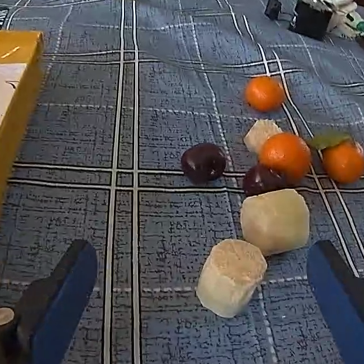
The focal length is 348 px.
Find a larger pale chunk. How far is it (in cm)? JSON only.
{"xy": [275, 221], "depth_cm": 18.6}
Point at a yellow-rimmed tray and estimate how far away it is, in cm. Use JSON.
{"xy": [18, 111], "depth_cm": 20.8}
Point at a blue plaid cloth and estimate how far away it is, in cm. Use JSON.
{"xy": [148, 89], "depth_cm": 30.4}
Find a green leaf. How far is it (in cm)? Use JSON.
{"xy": [329, 140], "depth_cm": 25.5}
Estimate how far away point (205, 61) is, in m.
0.36
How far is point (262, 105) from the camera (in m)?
0.31
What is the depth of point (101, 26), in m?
0.38
